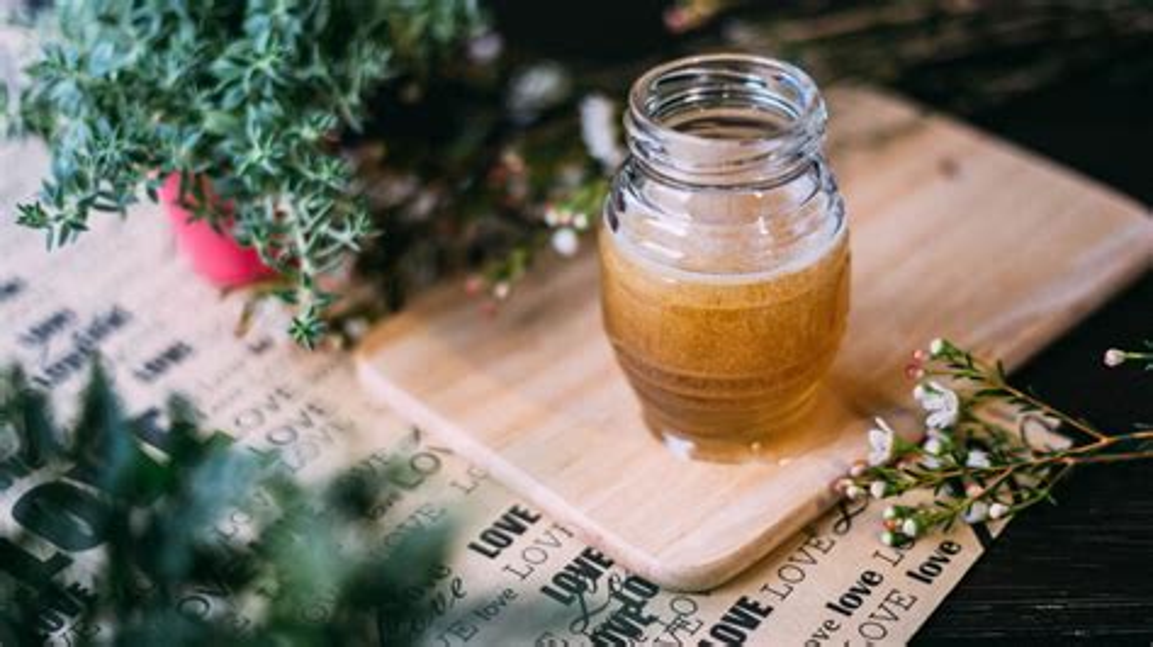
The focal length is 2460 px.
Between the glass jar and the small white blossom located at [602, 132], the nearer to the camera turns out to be the glass jar.
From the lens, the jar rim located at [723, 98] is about 0.652 m away.
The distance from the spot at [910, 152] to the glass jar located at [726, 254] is 0.174 m.
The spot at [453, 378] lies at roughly 0.684 m from the camera.
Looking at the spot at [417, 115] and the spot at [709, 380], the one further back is the spot at [417, 115].
